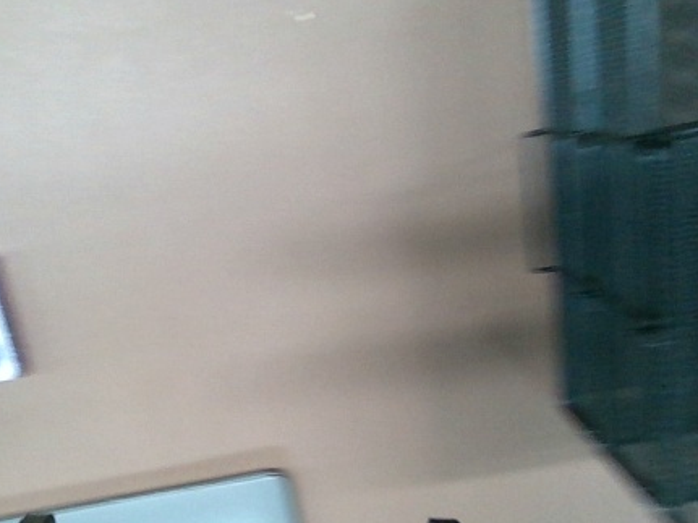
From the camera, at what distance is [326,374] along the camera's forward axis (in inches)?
16.95

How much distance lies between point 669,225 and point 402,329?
0.187m

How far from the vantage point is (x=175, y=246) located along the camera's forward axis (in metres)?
0.404

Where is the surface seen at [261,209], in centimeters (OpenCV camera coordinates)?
(-5.7, -3.3, 40.5)

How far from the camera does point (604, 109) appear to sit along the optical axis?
319 mm

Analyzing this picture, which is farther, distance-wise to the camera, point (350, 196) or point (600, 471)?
point (600, 471)

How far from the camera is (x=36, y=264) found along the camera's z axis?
0.397 m

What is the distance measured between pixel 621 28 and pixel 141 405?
35.7 centimetres

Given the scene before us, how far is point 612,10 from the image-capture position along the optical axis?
0.989 feet

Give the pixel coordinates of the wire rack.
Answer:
[682,289]

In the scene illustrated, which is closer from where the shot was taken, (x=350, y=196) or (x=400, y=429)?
(x=350, y=196)

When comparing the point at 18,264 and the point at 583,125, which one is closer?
the point at 583,125

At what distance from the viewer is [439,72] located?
0.399 metres

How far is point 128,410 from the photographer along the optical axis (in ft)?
1.384

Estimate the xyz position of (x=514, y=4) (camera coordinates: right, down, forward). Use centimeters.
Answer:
(9.7, -15.3, 39.5)

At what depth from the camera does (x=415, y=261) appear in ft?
1.379

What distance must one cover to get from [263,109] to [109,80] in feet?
0.315

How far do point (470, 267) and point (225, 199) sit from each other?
0.166m
